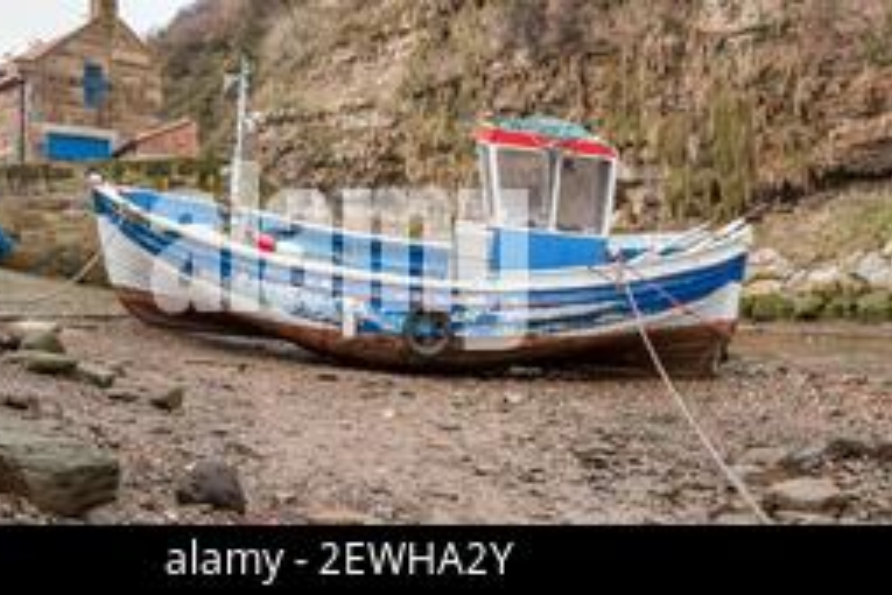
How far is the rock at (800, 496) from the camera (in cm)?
505.1
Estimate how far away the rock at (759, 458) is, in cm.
635.5
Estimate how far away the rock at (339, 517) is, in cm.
445.5
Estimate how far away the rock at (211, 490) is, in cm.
437.9
